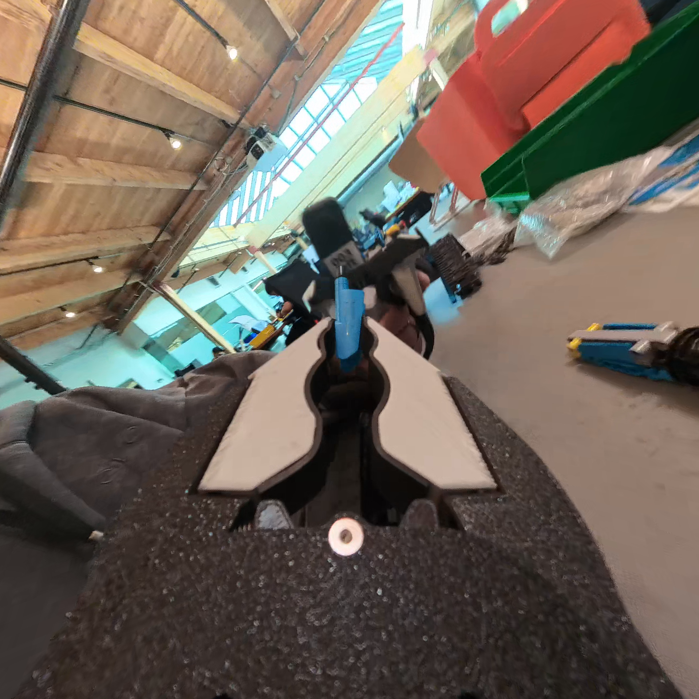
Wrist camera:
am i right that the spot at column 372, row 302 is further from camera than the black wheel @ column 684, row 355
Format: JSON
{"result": true}

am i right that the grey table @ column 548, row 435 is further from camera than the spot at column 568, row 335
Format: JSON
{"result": false}

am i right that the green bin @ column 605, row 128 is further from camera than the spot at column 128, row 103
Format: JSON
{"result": false}

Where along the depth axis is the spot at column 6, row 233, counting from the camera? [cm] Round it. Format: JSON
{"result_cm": 308}

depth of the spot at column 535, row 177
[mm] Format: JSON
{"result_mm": 406}

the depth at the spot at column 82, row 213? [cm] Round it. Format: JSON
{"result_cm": 362}

